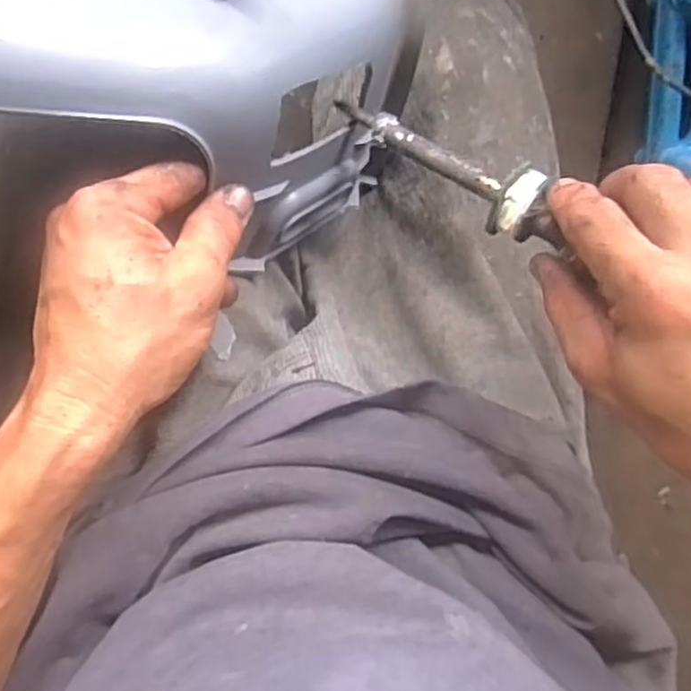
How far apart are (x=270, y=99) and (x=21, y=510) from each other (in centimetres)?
18.6

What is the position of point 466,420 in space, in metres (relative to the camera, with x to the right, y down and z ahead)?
(0.058, 0.032, 0.379)

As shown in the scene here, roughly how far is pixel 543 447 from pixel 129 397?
0.21 m

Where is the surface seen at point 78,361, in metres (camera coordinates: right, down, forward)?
(-0.099, 0.004, 0.264)

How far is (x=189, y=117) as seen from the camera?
27.8cm

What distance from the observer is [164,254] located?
0.28 m

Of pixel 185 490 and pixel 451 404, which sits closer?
pixel 185 490

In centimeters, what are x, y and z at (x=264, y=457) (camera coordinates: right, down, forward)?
(-3.8, 4.6, 34.0)

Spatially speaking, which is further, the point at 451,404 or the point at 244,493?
the point at 451,404

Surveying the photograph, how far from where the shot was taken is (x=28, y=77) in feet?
0.79

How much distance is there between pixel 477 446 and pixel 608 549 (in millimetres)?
87

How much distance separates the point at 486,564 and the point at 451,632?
2.59 inches

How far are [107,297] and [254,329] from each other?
0.13 m

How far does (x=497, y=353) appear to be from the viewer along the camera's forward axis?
15.61 inches

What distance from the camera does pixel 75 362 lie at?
0.26 metres

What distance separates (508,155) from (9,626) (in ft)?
1.09

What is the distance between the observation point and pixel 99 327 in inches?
10.34

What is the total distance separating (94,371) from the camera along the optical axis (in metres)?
0.26

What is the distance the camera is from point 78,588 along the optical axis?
0.32 metres

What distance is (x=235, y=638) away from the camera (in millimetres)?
313
